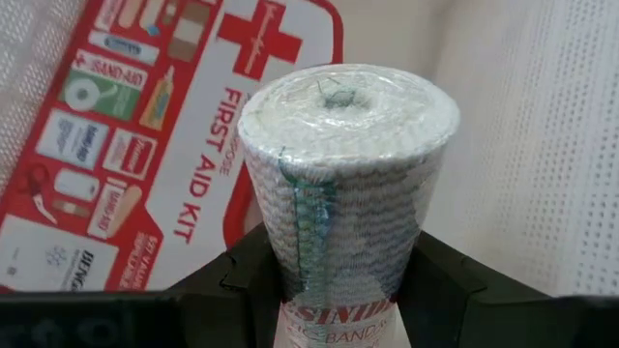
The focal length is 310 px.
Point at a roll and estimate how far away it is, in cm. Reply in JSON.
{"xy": [349, 125], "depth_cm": 6.3}
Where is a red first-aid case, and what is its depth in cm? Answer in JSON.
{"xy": [128, 196], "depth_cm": 17.9}
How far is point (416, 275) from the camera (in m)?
0.081
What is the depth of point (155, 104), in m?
0.185
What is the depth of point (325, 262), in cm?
7.0
